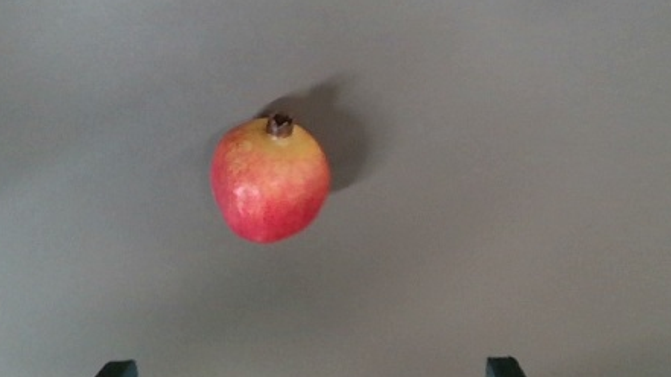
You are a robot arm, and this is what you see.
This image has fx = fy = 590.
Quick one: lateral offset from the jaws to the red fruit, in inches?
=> The off-center distance of the red fruit from the gripper centerline is 1.5 in to the left.
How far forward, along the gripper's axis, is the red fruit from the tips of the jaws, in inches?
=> The along-axis distance from the fingertips to the red fruit works out to 7.6 in.
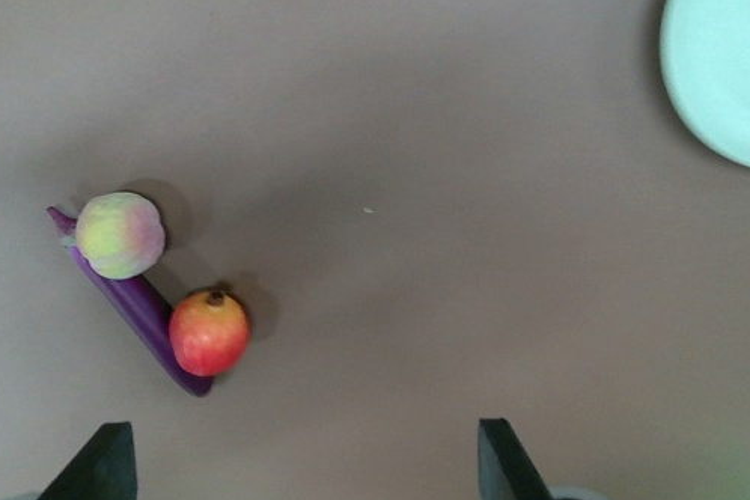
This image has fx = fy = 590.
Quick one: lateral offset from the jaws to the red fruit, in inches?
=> The off-center distance of the red fruit from the gripper centerline is 4.4 in to the left.
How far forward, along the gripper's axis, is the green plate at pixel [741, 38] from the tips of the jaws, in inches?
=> The along-axis distance from the fingertips to the green plate works out to 10.8 in.
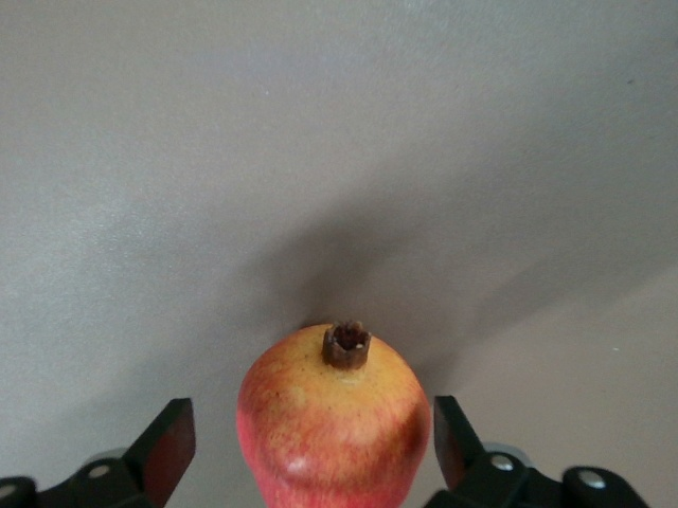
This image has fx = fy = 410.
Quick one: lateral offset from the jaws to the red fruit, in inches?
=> The off-center distance of the red fruit from the gripper centerline is 0.3 in to the right.
